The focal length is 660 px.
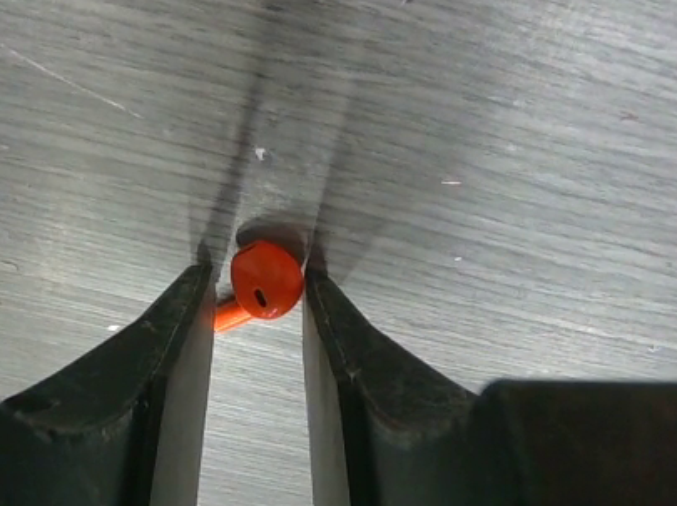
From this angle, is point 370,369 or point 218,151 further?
point 218,151

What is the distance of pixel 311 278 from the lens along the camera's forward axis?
13.7 cm

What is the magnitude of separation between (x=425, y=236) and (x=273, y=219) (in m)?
0.032

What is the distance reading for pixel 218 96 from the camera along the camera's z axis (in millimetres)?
112

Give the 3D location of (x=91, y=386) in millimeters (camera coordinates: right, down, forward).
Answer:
(-30, 16, 78)

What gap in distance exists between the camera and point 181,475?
9.6 centimetres

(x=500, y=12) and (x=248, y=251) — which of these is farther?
(x=248, y=251)

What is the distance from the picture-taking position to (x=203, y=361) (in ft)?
0.415

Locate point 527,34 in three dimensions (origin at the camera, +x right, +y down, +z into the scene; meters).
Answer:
(0.029, -0.034, 0.103)

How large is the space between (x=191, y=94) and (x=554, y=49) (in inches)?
2.38

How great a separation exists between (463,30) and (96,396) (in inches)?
2.98

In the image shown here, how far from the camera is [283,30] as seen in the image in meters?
0.103

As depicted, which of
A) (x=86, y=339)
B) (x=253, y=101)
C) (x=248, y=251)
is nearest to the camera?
(x=253, y=101)

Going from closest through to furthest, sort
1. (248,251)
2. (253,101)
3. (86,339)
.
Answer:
(253,101), (248,251), (86,339)

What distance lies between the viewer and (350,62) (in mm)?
107

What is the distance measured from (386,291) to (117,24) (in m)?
0.082

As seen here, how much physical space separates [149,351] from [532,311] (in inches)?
3.75

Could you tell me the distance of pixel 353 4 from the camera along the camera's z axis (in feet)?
0.327

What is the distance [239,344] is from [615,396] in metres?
0.140

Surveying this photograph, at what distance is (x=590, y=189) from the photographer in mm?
128

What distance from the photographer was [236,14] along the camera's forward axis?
101mm

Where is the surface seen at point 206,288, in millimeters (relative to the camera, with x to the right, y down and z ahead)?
(-27, 7, 131)

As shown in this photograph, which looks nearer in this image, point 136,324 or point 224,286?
point 136,324
